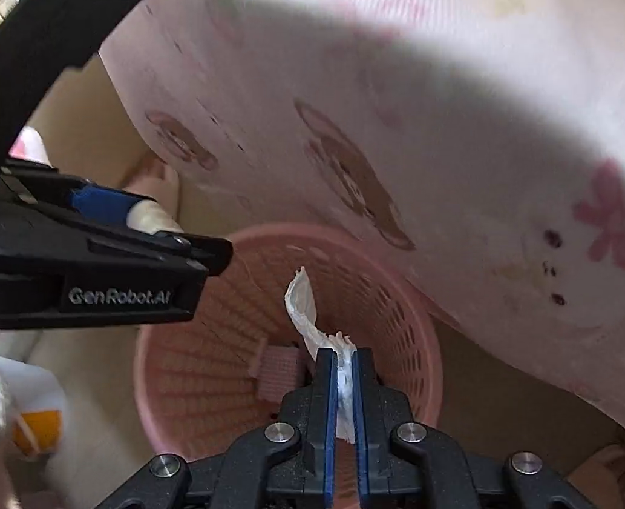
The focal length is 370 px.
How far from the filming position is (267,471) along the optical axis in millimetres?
65

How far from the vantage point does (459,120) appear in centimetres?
8.2

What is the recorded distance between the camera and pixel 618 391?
0.380 feet

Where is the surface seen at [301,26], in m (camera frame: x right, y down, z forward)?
(-0.005, -0.068, 0.097)

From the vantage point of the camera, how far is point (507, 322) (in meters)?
0.16

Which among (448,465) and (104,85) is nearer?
(448,465)

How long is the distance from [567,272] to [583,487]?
17.26 inches

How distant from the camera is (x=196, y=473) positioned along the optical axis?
0.07 meters

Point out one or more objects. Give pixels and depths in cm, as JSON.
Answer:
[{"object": "crumpled white tissue", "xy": [304, 306], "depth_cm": 14.8}]

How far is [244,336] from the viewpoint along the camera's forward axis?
17.04 inches

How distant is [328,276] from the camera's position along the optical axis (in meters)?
0.36

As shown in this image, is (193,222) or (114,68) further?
(193,222)

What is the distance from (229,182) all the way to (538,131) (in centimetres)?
36.6

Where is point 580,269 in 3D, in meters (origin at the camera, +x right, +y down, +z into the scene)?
(0.075, 0.004, 0.085)

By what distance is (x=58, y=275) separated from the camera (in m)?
0.08

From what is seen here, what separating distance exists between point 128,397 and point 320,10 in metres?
0.59

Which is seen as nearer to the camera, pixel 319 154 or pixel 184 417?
pixel 319 154

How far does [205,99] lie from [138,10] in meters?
0.08
